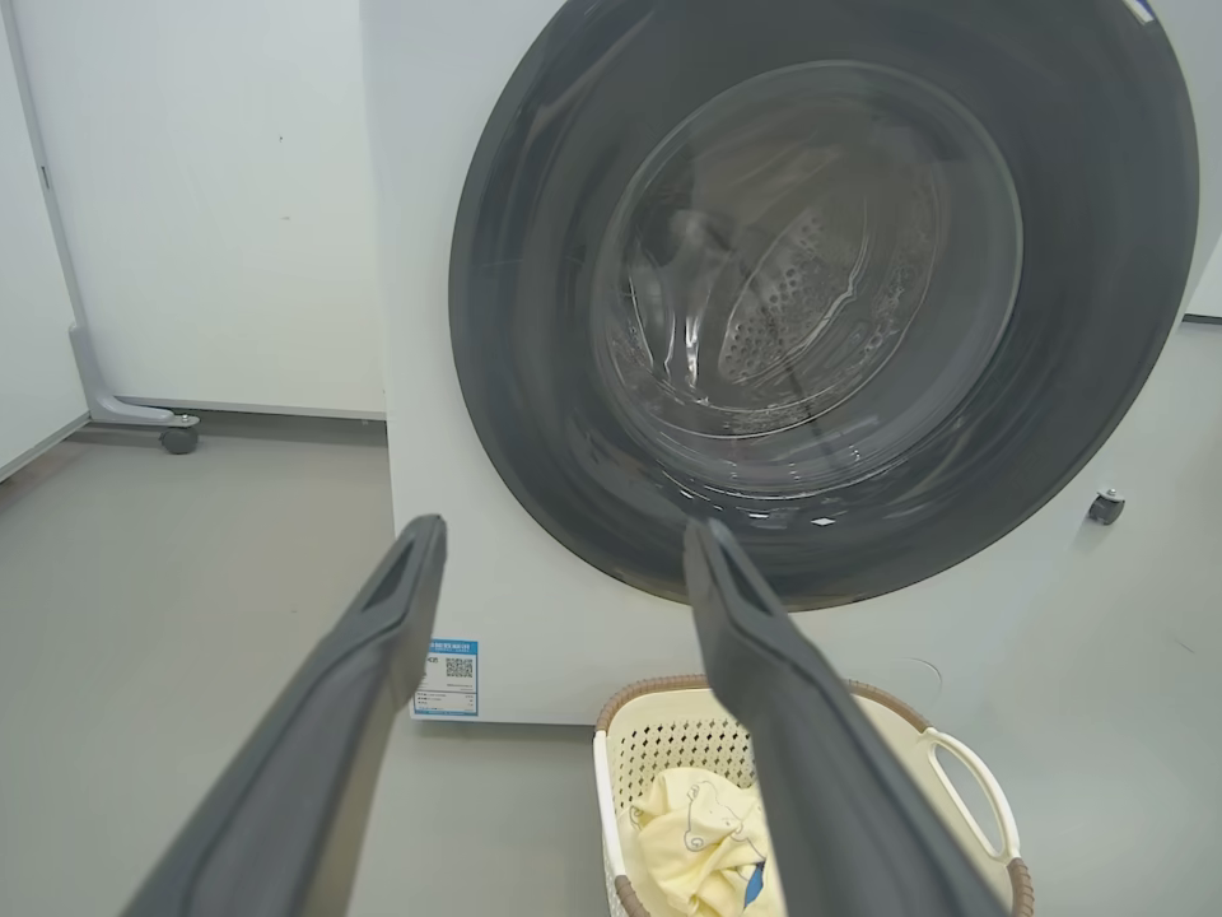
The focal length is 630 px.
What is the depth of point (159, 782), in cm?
57.1
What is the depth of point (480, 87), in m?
0.358
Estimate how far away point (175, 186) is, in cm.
97.6
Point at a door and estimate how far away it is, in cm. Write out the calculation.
Pixel: (537, 231)
Opposite edges: (449, 305), (1178, 305)
Apparent size = 1178 - 449 = 729 px
Physical size ≈ 46.2 cm
Distance from the camera = focal length × physical size / apparent size = 630 × 46.2 / 729 = 39.9 cm
